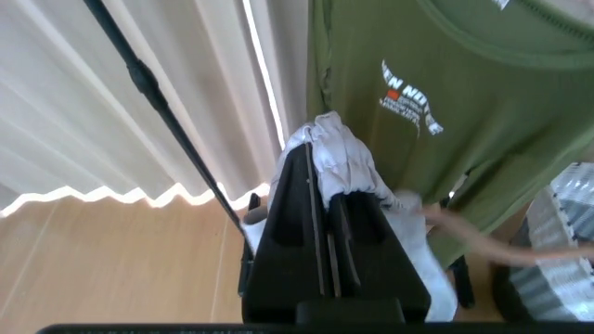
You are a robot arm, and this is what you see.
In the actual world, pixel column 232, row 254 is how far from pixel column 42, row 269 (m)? 0.84
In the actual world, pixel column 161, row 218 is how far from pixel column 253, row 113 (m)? 0.78
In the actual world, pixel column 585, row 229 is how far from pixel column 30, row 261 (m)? 2.05
